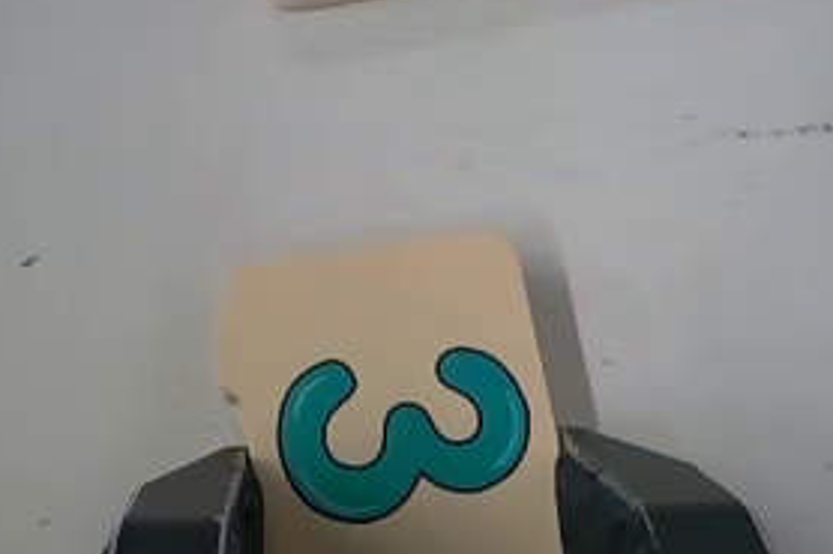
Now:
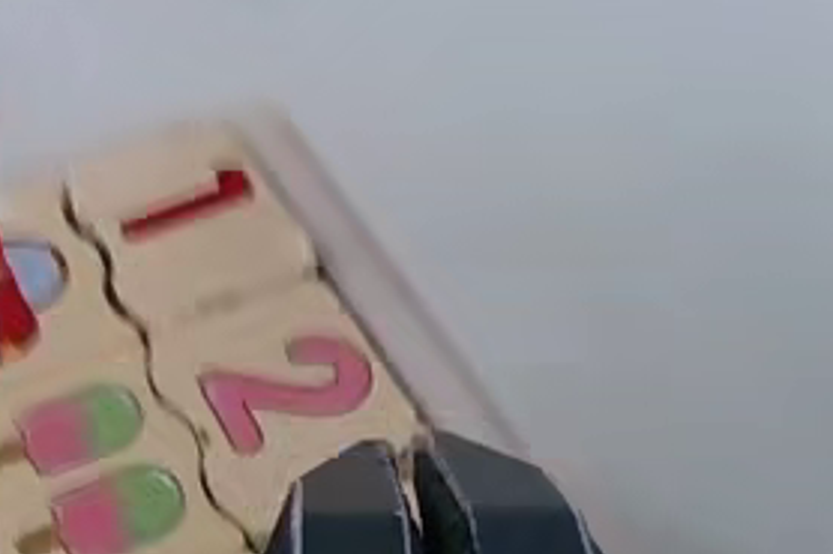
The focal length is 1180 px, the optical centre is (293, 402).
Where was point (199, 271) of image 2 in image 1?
out of view
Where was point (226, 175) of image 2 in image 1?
out of view
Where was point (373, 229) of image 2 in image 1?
out of view
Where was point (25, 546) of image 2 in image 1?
out of view
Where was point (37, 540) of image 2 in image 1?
out of view
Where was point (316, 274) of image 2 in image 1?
out of view
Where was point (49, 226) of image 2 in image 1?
out of view
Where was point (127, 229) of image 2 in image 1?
out of view
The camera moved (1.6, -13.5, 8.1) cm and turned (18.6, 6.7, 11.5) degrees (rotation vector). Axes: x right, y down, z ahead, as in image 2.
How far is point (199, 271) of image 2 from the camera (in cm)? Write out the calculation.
Same point in image 1: out of view, so can't triangulate
Depth by eye ≈ 16.6 cm
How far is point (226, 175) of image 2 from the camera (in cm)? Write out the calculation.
Same point in image 1: out of view, so can't triangulate
Depth by eye ≈ 17.9 cm
